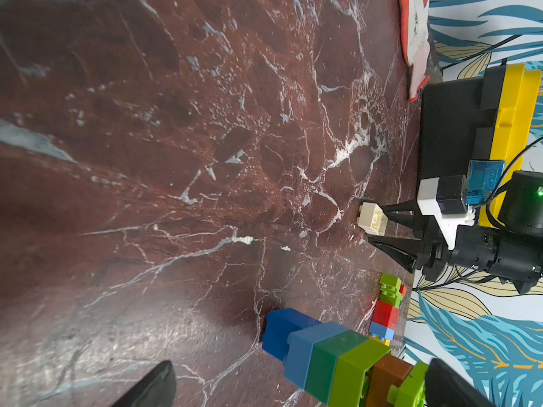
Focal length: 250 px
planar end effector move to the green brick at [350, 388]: Right: 31 mm, down: 68 mm.
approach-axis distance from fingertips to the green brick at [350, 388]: 36 mm.
